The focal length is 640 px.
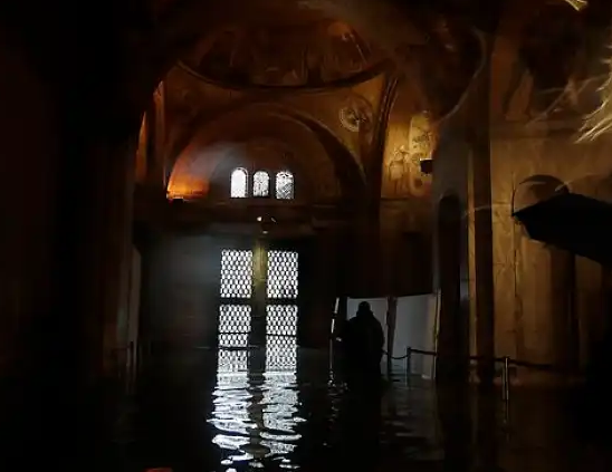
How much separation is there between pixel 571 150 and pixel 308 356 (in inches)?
369

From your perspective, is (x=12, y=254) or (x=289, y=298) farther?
(x=289, y=298)

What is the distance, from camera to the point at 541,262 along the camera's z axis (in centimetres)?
1042

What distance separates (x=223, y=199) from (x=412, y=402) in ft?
46.6

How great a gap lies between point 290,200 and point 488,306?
12.2m

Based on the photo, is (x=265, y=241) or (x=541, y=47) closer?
(x=541, y=47)

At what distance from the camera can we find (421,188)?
62.8 ft

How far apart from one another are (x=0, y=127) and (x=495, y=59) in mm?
7583

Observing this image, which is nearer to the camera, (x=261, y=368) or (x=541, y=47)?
(x=541, y=47)

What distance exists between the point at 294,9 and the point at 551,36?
15.0ft

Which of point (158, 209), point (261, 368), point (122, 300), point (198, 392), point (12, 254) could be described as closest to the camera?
point (12, 254)

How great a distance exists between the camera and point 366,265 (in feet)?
64.1

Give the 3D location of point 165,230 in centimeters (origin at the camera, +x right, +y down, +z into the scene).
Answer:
(-451, -18, 2033)

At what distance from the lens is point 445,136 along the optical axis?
38.2 feet

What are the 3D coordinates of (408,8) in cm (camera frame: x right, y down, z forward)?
(169, -379, 1093)

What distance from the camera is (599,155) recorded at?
1044cm

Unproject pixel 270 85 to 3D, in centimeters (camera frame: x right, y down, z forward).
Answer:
(-103, -436, 1867)

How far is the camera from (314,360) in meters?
15.7

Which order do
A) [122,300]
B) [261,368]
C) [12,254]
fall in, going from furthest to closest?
[261,368] > [122,300] > [12,254]

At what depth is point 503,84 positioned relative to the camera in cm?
1048

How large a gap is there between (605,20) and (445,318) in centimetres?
526

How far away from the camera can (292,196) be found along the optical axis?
21.8 metres

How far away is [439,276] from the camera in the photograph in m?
11.9
